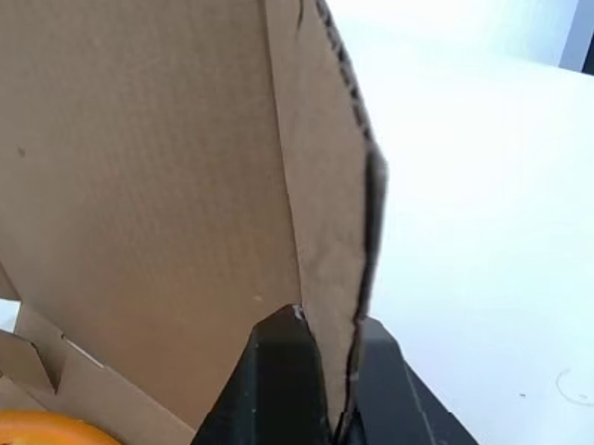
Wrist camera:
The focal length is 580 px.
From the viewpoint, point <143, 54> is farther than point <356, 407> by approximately 2 inches.
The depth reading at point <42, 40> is 5 inches.
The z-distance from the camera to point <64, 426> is 9 inches.
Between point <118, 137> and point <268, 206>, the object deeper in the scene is point <118, 137>.
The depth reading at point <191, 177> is 5 inches.
